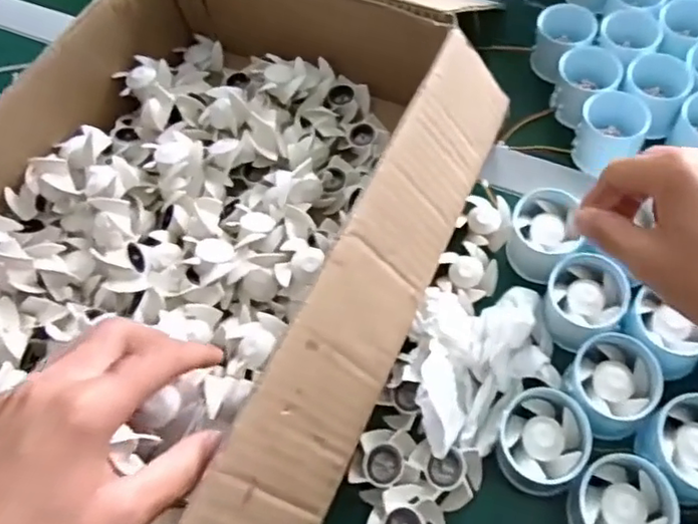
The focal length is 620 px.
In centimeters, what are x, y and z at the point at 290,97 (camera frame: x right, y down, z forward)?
(-4.7, -13.7, 50.6)

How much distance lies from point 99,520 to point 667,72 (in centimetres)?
49.2

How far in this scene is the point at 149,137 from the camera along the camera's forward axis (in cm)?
52.5

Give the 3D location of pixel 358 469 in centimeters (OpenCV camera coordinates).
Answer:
(0.9, 12.7, 42.2)

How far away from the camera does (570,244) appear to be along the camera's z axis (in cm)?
42.5

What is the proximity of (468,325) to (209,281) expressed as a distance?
0.179 meters

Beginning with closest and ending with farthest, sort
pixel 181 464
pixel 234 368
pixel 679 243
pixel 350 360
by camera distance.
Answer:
pixel 679 243, pixel 181 464, pixel 350 360, pixel 234 368

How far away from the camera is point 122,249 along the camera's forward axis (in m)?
0.446

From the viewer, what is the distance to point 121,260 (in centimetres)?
44.5

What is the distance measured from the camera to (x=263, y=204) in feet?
1.611

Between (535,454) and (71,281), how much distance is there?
33.6 cm

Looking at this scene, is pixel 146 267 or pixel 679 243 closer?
pixel 679 243

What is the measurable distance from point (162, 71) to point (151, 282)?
0.192 metres

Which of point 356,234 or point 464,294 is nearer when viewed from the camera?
point 356,234

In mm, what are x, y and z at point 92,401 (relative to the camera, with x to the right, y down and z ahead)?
(-109, 57, 303)

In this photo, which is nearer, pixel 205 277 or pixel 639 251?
pixel 639 251

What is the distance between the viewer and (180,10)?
0.568 metres

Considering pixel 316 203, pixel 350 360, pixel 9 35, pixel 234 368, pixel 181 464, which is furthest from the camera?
pixel 9 35

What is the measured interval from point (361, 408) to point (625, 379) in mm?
161

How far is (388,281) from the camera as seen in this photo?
1.272 ft

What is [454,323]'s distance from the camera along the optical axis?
423 mm

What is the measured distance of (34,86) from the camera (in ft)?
1.556

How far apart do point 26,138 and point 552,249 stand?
39.2 cm
